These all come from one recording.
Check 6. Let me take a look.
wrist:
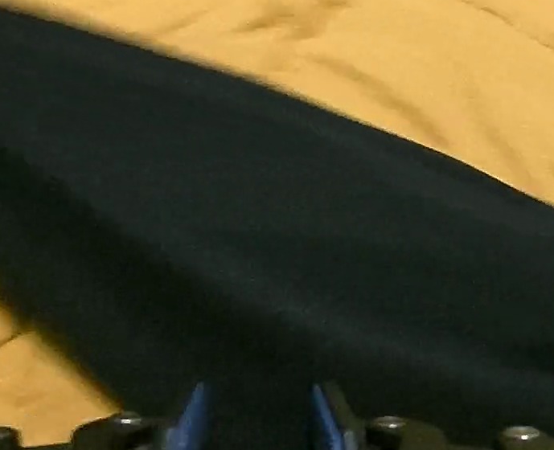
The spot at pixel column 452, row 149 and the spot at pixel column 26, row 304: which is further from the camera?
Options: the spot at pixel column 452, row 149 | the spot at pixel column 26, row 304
the spot at pixel column 452, row 149

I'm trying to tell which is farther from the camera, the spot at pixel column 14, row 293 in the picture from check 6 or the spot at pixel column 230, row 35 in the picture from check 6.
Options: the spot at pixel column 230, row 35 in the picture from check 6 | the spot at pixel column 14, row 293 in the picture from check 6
the spot at pixel column 230, row 35 in the picture from check 6

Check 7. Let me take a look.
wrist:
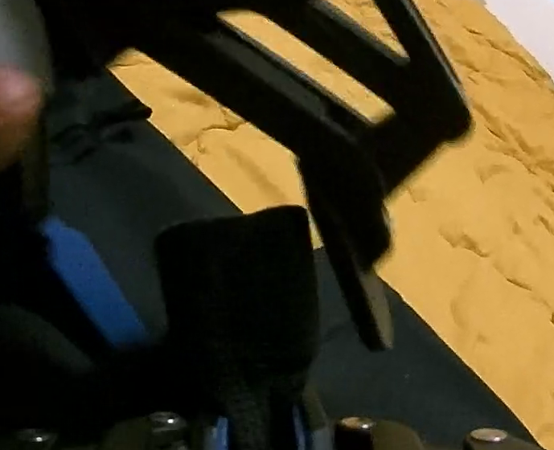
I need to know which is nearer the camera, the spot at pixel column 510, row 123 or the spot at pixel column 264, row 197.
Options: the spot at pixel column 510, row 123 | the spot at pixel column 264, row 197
the spot at pixel column 264, row 197

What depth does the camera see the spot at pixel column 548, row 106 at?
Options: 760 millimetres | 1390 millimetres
1390 millimetres

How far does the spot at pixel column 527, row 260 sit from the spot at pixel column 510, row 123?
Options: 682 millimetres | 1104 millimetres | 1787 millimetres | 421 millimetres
682 millimetres

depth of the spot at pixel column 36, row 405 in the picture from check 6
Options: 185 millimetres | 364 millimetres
185 millimetres

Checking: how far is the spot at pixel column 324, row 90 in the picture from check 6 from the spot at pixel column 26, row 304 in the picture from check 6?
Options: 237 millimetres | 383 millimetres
237 millimetres

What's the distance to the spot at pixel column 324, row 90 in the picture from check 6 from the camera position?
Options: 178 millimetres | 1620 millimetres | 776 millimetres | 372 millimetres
372 millimetres

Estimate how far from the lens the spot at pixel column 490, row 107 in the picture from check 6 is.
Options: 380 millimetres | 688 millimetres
380 millimetres

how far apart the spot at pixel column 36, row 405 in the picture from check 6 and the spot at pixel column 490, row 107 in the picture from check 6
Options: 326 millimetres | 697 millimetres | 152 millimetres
326 millimetres

